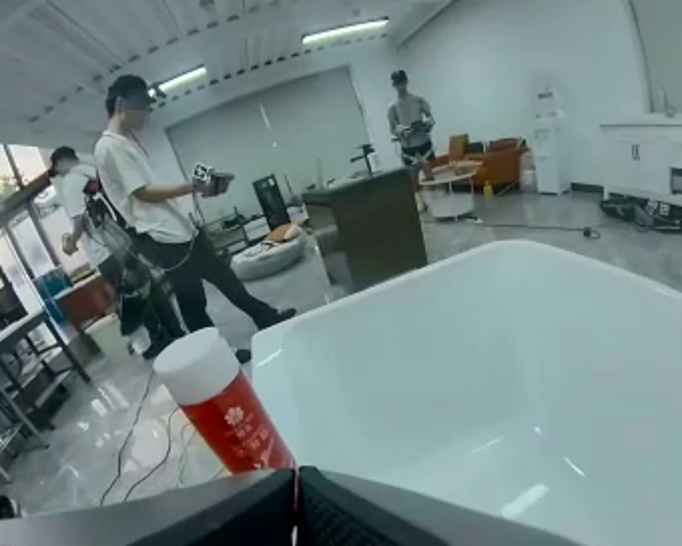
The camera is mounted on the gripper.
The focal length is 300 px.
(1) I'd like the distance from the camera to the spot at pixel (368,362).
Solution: 681 mm
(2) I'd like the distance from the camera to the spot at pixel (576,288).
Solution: 608 mm
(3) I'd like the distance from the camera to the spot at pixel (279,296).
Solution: 2563 mm
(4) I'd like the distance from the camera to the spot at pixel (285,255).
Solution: 3209 mm
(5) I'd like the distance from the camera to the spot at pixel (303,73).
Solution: 4906 mm
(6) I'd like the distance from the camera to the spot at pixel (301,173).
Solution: 5512 mm
